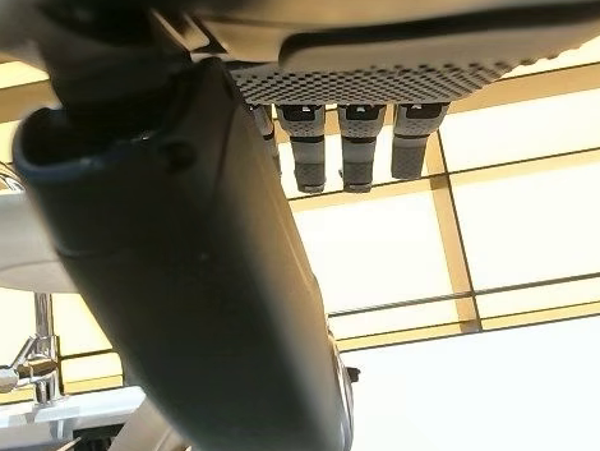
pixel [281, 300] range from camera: 6 centimetres
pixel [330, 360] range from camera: 8 centimetres
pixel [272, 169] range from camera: 7 centimetres
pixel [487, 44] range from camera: 7 centimetres
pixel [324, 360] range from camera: 8 centimetres
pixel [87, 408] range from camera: 61 centimetres
